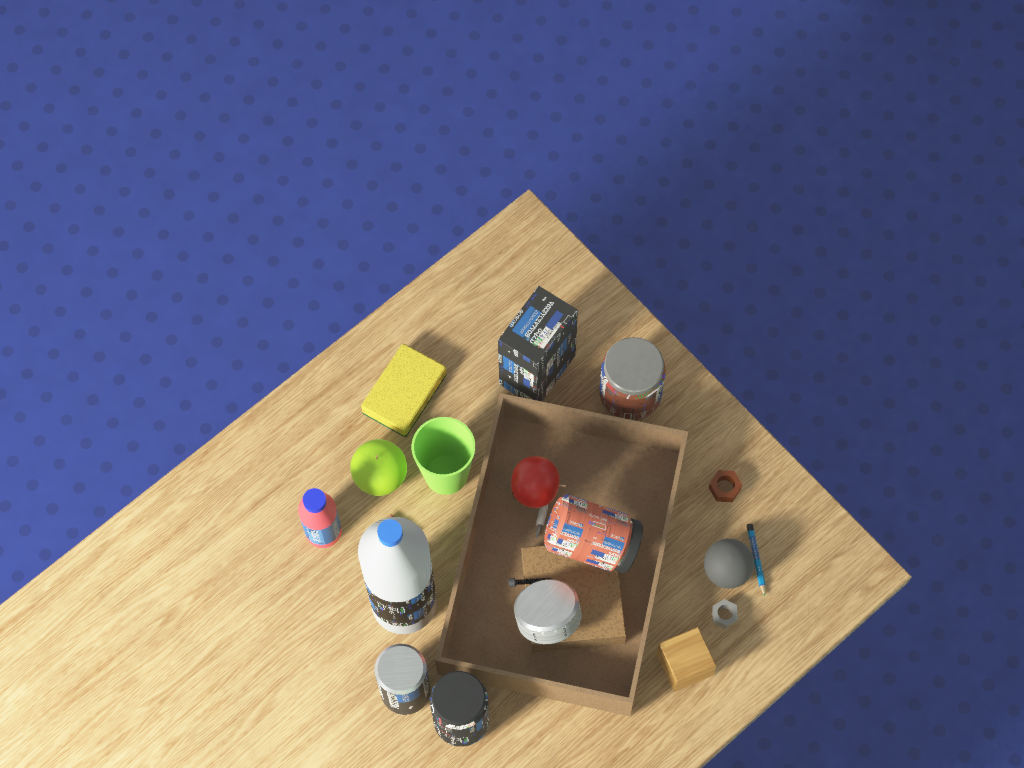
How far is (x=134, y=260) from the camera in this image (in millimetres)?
3802

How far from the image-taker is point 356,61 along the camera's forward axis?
12.978 ft

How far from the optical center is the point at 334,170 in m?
3.868

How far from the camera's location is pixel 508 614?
2770 mm

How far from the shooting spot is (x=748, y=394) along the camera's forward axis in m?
3.695

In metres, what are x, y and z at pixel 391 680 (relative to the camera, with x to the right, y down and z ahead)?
(-0.152, 0.374, 2.617)

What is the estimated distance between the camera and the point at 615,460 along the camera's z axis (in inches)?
112.24

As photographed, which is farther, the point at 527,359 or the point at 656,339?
the point at 656,339

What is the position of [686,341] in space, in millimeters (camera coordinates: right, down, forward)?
(314, -77, 3734)

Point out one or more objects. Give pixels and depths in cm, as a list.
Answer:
- jar (593, 534): 267.8 cm

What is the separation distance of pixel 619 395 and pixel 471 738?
1.639 feet

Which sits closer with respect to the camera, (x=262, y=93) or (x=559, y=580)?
(x=559, y=580)

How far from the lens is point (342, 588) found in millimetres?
2789

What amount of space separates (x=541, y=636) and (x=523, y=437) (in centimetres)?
32.1

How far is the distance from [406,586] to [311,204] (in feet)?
4.672

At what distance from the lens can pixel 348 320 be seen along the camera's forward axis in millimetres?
3754

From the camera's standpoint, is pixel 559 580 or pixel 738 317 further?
pixel 738 317

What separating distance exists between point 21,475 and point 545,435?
120.3cm
